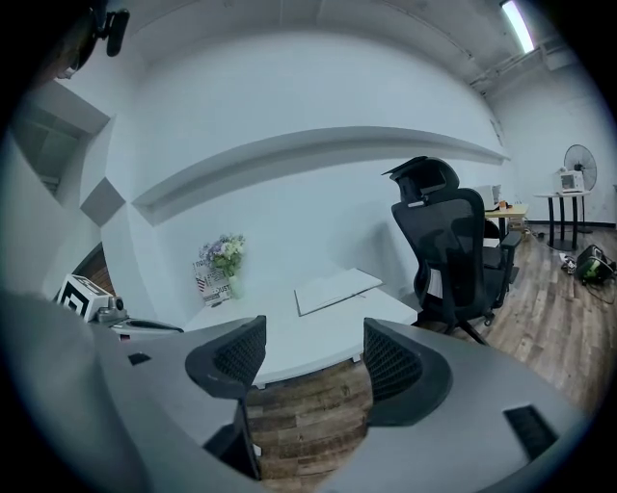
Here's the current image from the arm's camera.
point column 347, row 308 compared to point column 332, row 367, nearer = point column 332, row 367
closer one (point column 296, row 164, point column 241, row 362) = point column 241, row 362
more distant: point column 236, row 227 or point column 258, row 130 = point column 236, row 227
depth of point column 224, row 184 (cm) = 72.9
